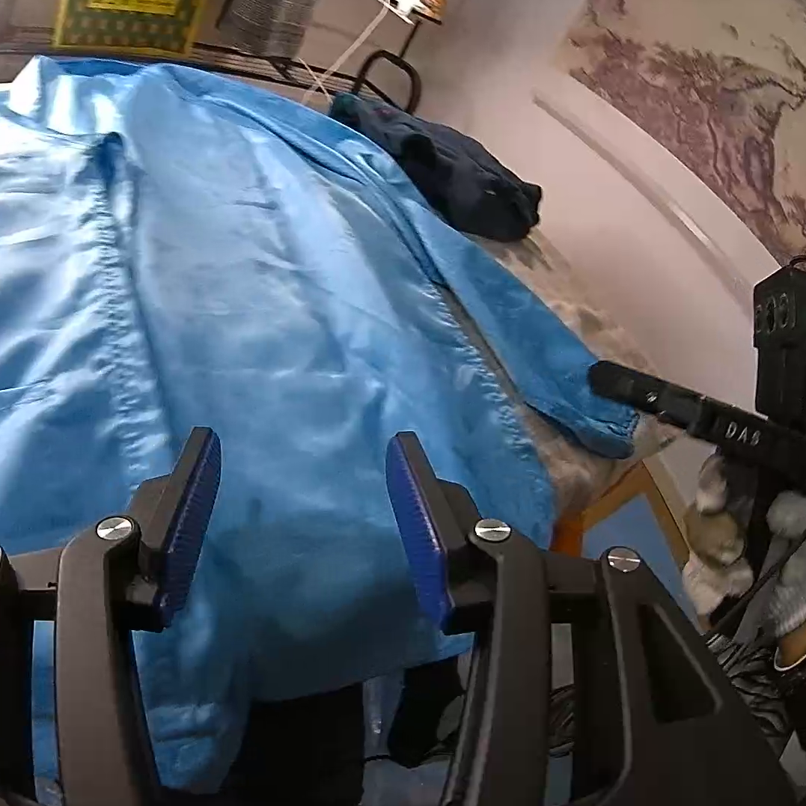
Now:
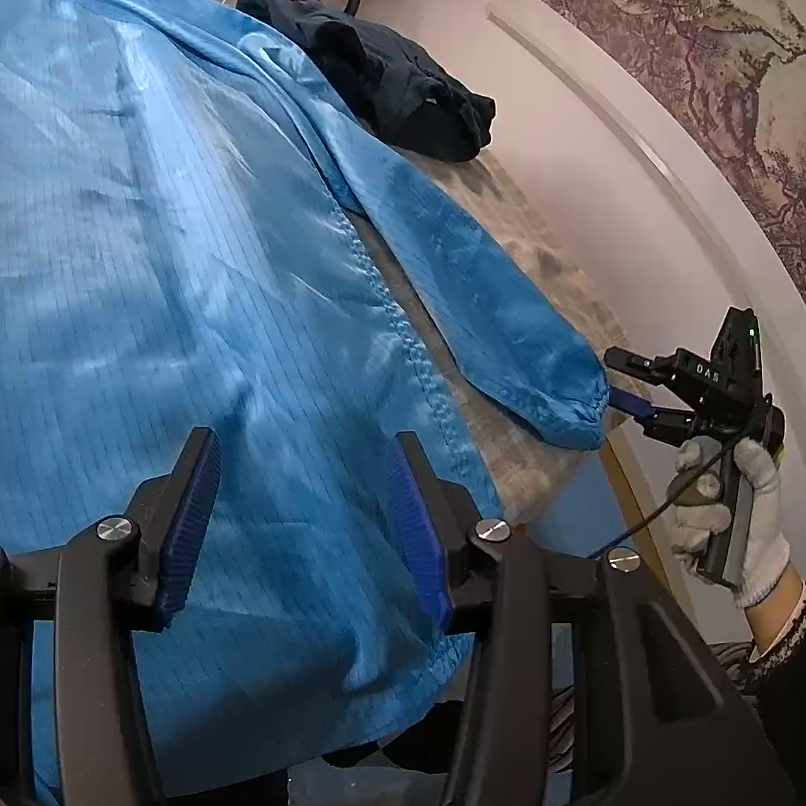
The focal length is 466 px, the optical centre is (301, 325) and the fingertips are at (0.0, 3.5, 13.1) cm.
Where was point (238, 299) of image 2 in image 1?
[377, 334]
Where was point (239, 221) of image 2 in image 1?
[370, 285]
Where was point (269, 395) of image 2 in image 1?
[400, 395]
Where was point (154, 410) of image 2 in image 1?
[325, 402]
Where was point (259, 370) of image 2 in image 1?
[392, 380]
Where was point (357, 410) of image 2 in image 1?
[450, 412]
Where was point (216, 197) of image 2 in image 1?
[352, 269]
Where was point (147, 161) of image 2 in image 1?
[295, 243]
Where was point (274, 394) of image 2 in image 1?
[403, 395]
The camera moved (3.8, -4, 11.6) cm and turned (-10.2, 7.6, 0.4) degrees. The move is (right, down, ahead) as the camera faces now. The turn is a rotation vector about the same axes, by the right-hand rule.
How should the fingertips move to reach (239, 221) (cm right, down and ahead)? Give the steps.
In image 1: (370, 285)
Lens distortion: small
Without the rotation = (370, 285) rotated by (10.2, -7.6, -0.4) degrees = (308, 200)
Disparity in x = 308 - 239 = 69 px
Pixels from centre = 308 - 301 = 7 px
Depth = (focal length * move right - pixels from centre * move ahead) / disparity = (466 * 3.8 - 7 * 11.6) / 69 = (1770.8 - 81.2) / 69 = 1689.6 / 69 = 24.5 cm
Right of the camera = (x - centre x) * depth / focal length = (239 - 301) * 24.5 / 466 = -3.3 cm
Down from the camera = (y - centre y) * depth / focal length = (221 - 325) * 24.5 / 466 = -5.5 cm
Offset = (right, down, depth) - fingertips = (-3.3, -5.5, 24.5) - (0.0, 3.5, 13.1) = (-3.3, -9.0, 11.4) cm
Between the fingers? no
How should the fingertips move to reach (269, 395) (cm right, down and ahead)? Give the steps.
In image 1: (400, 395)
Lens distortion: small
Without the rotation = (400, 395) rotated by (10.2, -7.6, -0.4) degrees = (336, 310)
Disparity in y = 310 - 395 = -85 px
Pixels from centre = 310 - 325 = -15 px
Depth = (focal length * move down - pixels from centre * move ahead) / disparity = (466 * (-4) - (-15) * 11.6) / (-85) = (-1864 - (-174)) / (-85) = -1690 / (-85) = 19.9 cm
Right of the camera = (x - centre x) * depth / focal length = (269 - 301) * 19.9 / 466 = -1.4 cm
Down from the camera = (y - centre y) * depth / focal length = (395 - 325) * 19.9 / 466 = 3.0 cm
Offset = (right, down, depth) - fingertips = (-1.4, 3.0, 19.9) - (0.0, 3.5, 13.1) = (-1.4, -0.5, 6.8) cm
Between the fingers? no
